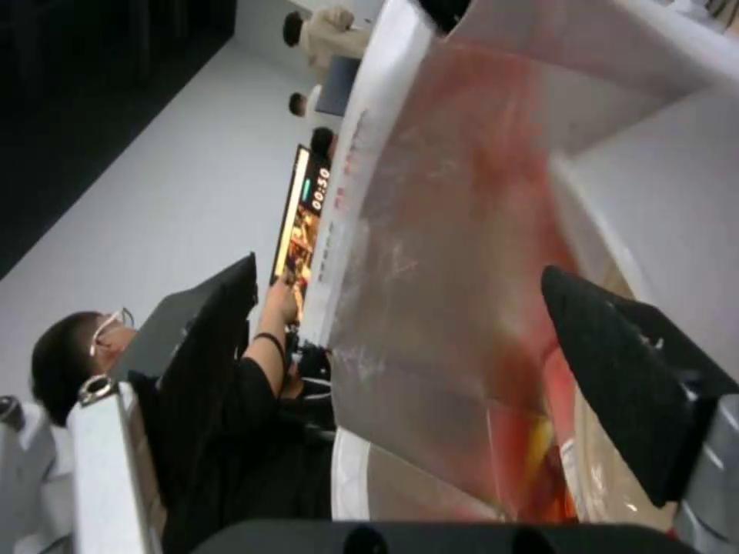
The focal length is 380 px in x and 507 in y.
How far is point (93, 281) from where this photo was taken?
2814mm

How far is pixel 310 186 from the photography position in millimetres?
1177

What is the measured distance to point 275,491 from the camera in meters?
0.762

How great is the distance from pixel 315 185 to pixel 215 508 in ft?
2.396

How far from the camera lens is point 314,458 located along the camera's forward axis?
0.842 metres

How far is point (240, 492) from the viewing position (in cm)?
74.7

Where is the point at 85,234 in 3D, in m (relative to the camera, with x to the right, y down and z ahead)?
(-2.202, -0.267, 2.864)

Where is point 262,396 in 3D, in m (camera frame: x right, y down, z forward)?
(-0.218, 0.179, 0.764)

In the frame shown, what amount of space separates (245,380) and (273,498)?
0.618ft

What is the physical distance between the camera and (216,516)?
0.715 m

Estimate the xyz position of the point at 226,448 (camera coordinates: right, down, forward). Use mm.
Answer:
(-293, 260, 765)

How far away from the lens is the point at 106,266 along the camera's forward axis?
112.59 inches

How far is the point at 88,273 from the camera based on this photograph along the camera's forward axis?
2.826 metres

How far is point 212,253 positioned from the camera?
317.6 centimetres
